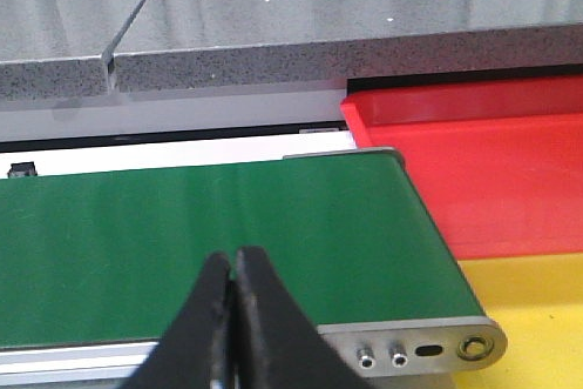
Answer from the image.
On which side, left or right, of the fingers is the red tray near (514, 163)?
right
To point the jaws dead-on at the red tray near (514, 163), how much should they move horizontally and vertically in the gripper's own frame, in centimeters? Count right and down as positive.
[23.1, 11.9]
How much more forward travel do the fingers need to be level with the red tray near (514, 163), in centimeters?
34.8
